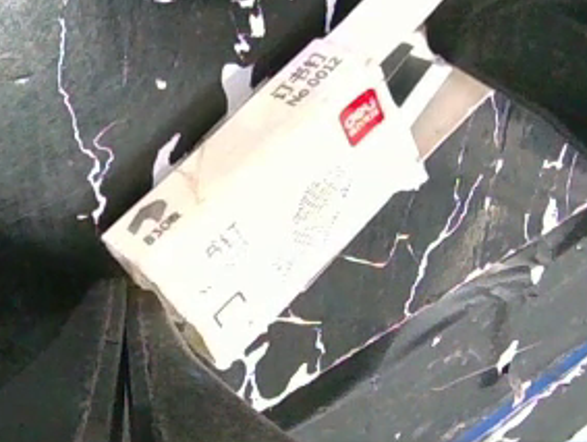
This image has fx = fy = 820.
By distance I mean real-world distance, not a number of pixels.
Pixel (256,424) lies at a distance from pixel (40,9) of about 6.6 centimetres.
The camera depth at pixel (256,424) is 8.5 centimetres.
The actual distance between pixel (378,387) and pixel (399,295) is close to 3.7 centimetres.
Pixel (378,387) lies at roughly 24.4 centimetres from the camera.
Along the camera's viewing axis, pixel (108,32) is 12.2 centimetres out.
